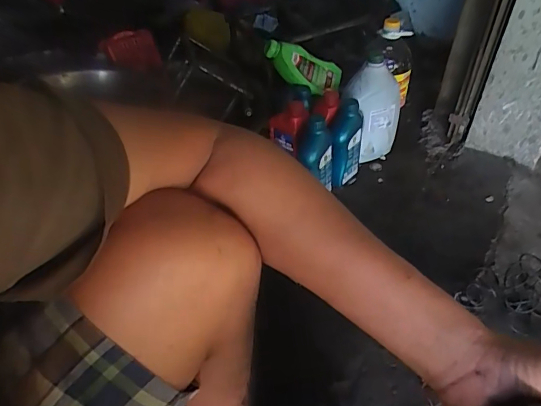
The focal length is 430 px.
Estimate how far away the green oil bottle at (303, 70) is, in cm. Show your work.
Edge pixels: (264, 49), (338, 87)
Physical size ~ 23.4 cm
Size in the image = sqrt((338 - 264)**2 + (87 - 49)**2) = 83 px
Distance from the camera = focal length * physical size / size in the image = 430 * 23.4 / 83 = 121.2 cm
